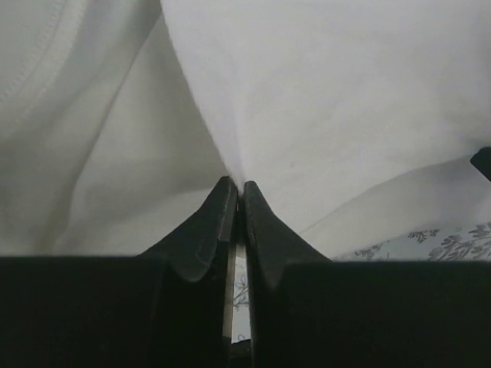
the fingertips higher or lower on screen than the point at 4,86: lower
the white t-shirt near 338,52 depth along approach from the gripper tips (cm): 6.8
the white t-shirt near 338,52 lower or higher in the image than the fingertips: higher
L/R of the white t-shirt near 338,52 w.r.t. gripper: right
